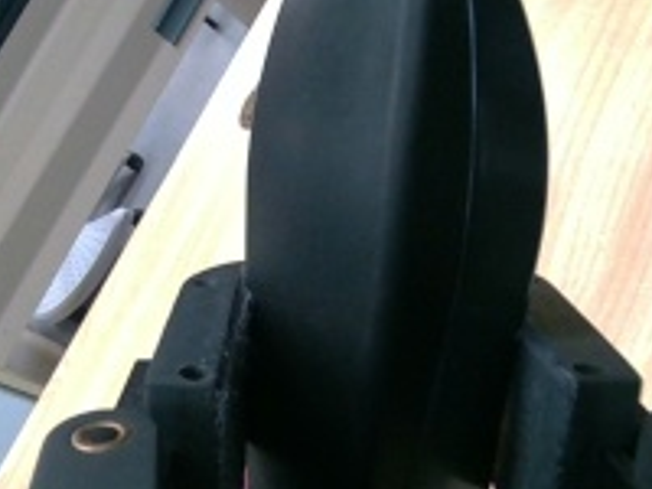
| depth to the spot at pixel (x=503, y=386) | 0.09m |
| the spot at pixel (x=158, y=233) depth value | 0.52m |
| estimated depth of the spot at pixel (x=379, y=30) | 0.08m |
| distance camera to the spot at pixel (x=167, y=105) | 2.29m |
| more distant of the spot at pixel (x=190, y=200) / the spot at pixel (x=480, y=226) | The spot at pixel (x=190, y=200) |
| depth to the spot at pixel (x=444, y=321) | 0.08m |
